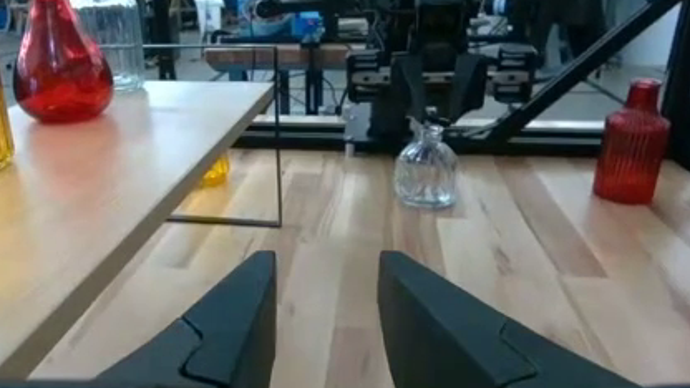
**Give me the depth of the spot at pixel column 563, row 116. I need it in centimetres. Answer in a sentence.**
In camera coordinates, the spot at pixel column 563, row 116 has a depth of 80.9 centimetres.

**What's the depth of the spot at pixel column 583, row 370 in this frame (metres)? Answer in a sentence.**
Measured from the camera, the spot at pixel column 583, row 370 is 0.065 metres away.

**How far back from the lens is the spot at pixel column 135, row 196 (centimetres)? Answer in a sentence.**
Relative to the camera, the spot at pixel column 135, row 196 sits at a depth of 24.3 centimetres.

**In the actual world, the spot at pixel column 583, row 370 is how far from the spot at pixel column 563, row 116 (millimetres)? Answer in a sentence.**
A straight line from the spot at pixel column 583, row 370 to the spot at pixel column 563, row 116 would be 807 millimetres long.

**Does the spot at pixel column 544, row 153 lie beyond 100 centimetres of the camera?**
no

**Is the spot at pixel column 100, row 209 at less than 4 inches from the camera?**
no

